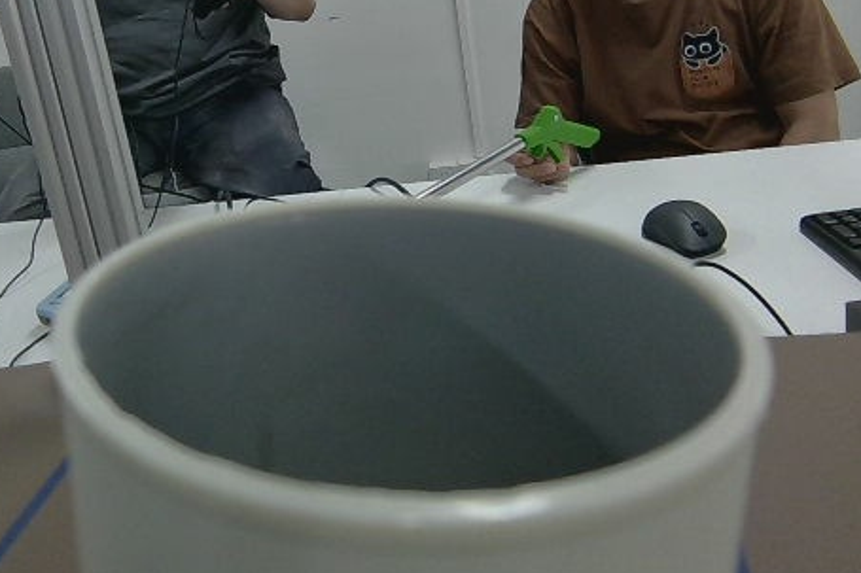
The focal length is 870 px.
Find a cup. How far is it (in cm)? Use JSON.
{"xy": [345, 405], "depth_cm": 14.6}
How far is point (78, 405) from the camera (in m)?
0.093
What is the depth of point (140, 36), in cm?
170.2
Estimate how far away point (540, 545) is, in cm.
7.4
